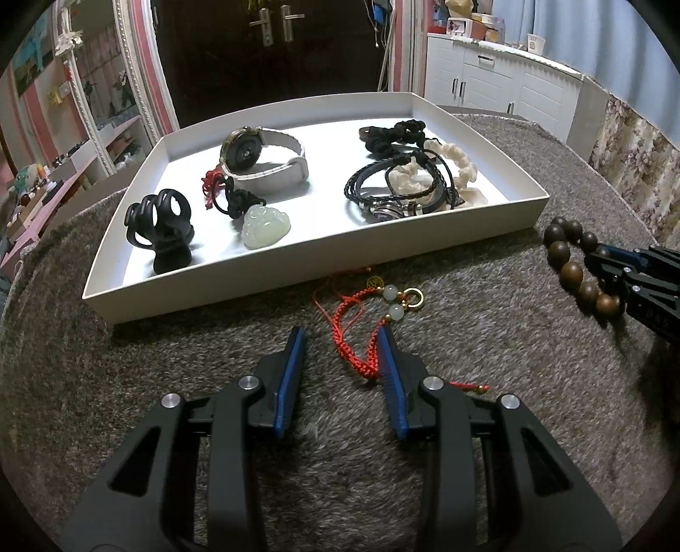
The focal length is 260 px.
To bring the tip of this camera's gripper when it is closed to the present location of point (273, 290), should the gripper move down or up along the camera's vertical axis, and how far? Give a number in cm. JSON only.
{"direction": "up", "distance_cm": 2.4}

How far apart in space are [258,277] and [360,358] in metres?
0.063

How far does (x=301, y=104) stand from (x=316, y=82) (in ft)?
4.961

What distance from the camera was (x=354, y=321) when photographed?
12.9cm

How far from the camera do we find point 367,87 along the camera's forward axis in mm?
1482

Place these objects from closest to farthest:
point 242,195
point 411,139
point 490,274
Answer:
point 490,274 → point 242,195 → point 411,139

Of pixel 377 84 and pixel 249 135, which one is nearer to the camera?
pixel 249 135

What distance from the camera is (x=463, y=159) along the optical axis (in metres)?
0.164

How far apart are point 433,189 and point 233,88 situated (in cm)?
171.0

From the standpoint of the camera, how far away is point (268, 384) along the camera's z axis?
7.9 centimetres

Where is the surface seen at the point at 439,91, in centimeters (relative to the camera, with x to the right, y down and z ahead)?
(56.8, -102.7, 116.1)

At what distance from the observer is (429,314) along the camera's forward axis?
0.427 feet

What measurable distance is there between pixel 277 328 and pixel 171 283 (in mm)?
60

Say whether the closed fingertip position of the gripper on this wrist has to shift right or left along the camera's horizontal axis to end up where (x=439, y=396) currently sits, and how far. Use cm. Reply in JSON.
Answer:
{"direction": "right", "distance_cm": 2.9}

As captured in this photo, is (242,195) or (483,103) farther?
(483,103)

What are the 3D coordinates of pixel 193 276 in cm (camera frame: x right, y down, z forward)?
(-7.1, 0.3, 11.3)

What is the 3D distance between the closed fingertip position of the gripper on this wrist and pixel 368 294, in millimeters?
28

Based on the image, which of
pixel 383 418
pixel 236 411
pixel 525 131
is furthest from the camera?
pixel 525 131

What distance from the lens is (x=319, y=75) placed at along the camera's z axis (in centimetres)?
134.2

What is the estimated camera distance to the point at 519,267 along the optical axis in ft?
0.481

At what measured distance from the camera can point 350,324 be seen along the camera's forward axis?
0.128 meters

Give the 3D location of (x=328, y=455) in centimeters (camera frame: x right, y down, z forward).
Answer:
(-0.5, 7.6, 8.9)

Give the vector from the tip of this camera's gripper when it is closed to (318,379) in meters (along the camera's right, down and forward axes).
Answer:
(-0.009, 0.014, -0.019)

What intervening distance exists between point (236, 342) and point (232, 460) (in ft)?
0.269

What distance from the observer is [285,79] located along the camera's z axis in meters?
1.311

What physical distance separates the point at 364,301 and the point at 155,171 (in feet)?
0.879

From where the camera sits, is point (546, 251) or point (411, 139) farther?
point (411, 139)
